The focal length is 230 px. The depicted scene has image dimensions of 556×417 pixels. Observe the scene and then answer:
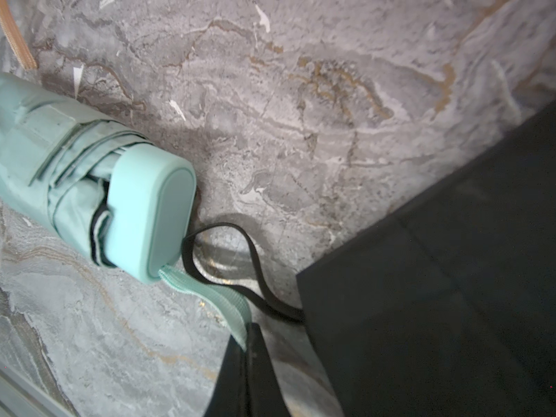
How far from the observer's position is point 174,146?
0.118 meters

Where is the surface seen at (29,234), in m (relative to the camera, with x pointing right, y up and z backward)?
(-0.196, -0.019, -0.160)

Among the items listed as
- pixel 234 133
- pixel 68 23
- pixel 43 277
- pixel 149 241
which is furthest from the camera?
pixel 43 277

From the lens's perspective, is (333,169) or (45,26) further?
(45,26)

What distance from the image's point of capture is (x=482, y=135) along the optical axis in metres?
0.085

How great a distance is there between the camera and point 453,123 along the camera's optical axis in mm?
87

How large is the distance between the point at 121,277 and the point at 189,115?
10.2 cm

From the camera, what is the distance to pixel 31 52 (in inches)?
5.81

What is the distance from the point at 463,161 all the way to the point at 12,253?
0.984 ft

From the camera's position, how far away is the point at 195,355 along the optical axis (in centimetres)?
12.2

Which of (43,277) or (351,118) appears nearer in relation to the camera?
(351,118)

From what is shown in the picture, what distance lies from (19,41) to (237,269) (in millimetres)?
222

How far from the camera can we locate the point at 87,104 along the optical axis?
0.441 ft

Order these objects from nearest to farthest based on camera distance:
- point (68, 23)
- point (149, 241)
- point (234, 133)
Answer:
point (149, 241)
point (234, 133)
point (68, 23)

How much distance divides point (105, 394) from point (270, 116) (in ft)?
0.645

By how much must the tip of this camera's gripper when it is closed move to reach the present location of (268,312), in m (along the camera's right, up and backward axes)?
(0.007, 0.006, -0.011)

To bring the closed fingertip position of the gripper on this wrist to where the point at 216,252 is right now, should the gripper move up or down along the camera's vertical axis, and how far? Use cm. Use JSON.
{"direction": "up", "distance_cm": 2.9}

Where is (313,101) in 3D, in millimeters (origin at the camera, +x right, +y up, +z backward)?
(14, 41, -99)

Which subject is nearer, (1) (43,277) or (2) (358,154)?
(2) (358,154)

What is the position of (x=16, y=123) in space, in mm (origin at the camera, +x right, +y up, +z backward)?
(-119, 36, -91)

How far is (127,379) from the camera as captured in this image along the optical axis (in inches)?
5.42

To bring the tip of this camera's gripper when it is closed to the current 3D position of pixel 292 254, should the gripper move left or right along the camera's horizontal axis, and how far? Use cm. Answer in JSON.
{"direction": "right", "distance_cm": 1.7}

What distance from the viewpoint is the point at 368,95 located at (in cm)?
9.3

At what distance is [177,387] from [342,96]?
162 mm

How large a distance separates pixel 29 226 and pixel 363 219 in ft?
0.776

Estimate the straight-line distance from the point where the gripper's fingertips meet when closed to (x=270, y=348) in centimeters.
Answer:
2.0

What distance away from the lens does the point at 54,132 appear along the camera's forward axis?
88mm
